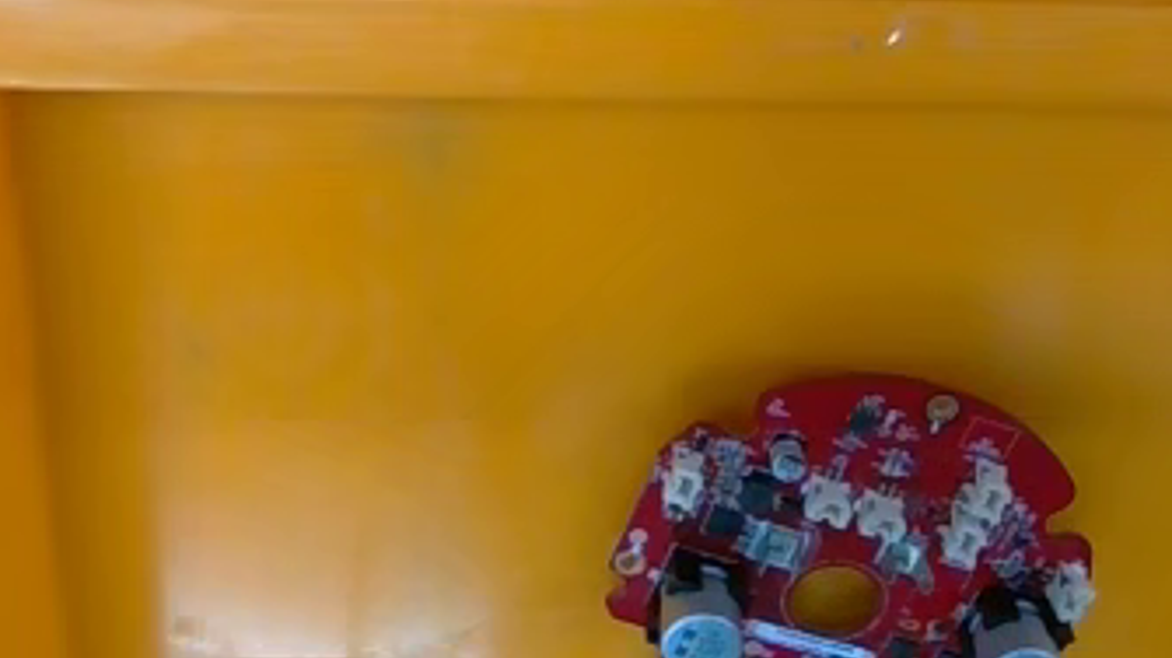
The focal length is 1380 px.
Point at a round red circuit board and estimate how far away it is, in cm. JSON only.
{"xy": [921, 502], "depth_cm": 26.5}
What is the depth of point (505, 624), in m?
0.284
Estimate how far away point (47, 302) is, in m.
0.262
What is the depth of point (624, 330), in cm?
26.6
